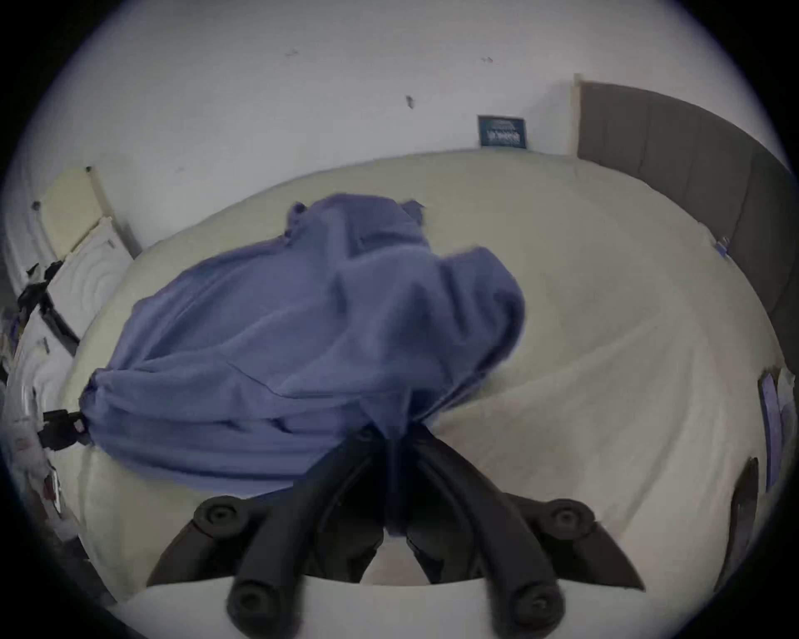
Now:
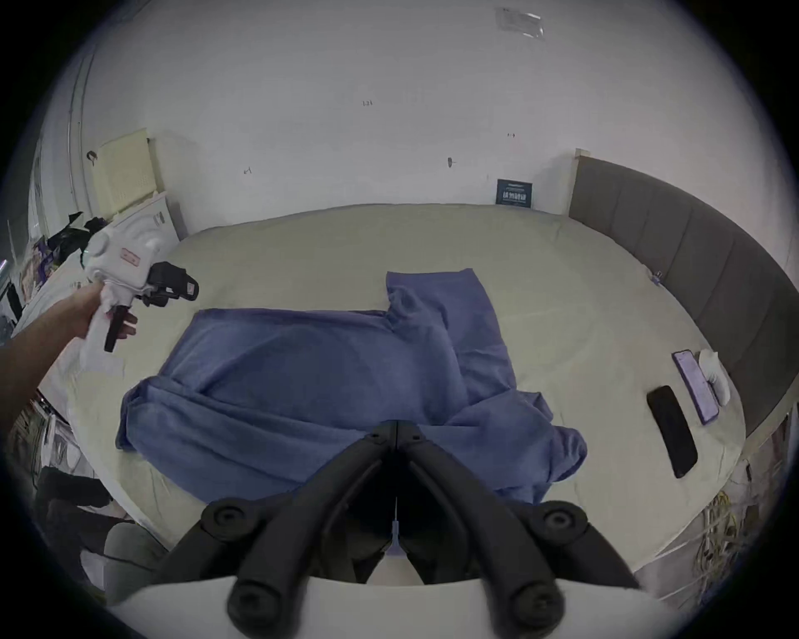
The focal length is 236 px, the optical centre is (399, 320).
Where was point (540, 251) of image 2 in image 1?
[558, 201]
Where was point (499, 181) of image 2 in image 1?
[480, 118]
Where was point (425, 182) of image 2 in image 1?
[381, 133]
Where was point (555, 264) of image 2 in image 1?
[590, 223]
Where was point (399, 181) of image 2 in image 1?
[347, 137]
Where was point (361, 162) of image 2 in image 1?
[295, 125]
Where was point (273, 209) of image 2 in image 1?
[213, 205]
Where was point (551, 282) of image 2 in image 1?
[594, 263]
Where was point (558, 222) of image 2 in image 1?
[568, 163]
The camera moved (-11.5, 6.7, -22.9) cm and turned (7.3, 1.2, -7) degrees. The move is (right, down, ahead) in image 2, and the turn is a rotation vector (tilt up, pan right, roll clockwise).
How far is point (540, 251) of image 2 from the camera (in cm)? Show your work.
In image 1: (558, 201)
Lens distortion: too large to triangulate
Depth ~ 52.1 cm
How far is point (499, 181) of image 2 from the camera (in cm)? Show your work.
In image 1: (480, 118)
Lens distortion: too large to triangulate
Depth ~ 87.6 cm
